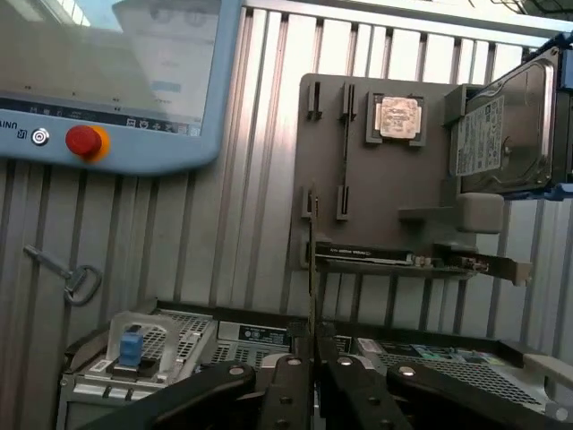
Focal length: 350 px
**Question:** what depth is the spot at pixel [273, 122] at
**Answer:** Maybe 391 mm.

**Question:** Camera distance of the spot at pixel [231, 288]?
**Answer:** The spot at pixel [231, 288] sits about 387 mm away.

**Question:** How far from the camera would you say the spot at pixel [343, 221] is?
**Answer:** 385 mm.

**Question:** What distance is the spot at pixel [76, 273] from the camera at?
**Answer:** Roughly 380 mm from the viewpoint.

